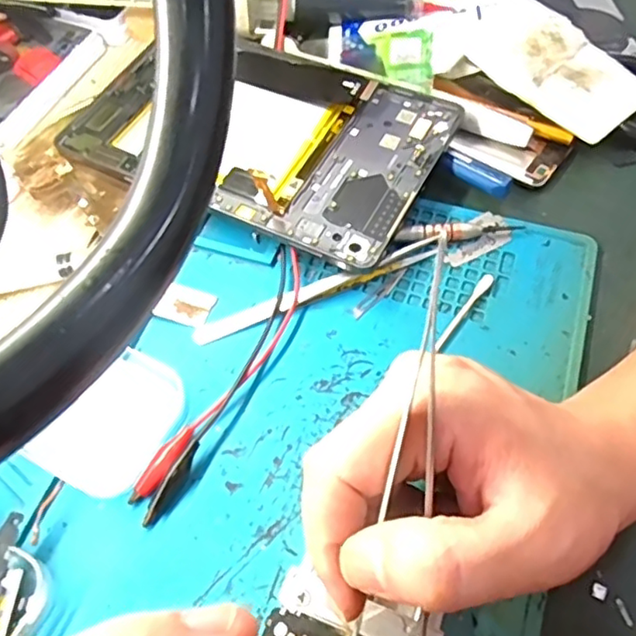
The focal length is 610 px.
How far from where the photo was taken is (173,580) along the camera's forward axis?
25.0cm

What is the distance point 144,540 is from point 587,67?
1.162ft

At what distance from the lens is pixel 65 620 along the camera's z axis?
9.57 inches

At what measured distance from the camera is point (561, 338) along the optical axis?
29.6 centimetres

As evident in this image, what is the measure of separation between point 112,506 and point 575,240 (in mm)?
261

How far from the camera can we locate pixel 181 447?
0.890 ft

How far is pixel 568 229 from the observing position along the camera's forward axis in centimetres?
33.1

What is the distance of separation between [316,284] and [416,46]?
0.174 meters

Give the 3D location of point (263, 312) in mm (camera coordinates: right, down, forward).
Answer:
(-27, -3, 306)

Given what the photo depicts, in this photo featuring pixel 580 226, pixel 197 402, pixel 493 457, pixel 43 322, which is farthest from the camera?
pixel 580 226

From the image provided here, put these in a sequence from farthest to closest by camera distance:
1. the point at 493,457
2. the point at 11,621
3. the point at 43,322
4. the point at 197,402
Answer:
the point at 197,402, the point at 11,621, the point at 493,457, the point at 43,322

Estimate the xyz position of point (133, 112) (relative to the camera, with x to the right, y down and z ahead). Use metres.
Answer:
(-0.109, -0.122, 0.365)

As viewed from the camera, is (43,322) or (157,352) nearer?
(43,322)

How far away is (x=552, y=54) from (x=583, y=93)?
3.2cm

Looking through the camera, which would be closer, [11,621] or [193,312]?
[11,621]

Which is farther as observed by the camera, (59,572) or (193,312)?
(193,312)

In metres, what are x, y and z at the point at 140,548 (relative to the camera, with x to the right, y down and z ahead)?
(-0.074, 0.096, 0.256)

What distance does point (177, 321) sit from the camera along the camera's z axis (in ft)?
1.015

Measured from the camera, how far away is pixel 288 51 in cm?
39.4

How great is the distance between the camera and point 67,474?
25.5 centimetres

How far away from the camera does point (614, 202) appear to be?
0.338 metres

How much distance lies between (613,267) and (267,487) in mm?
209
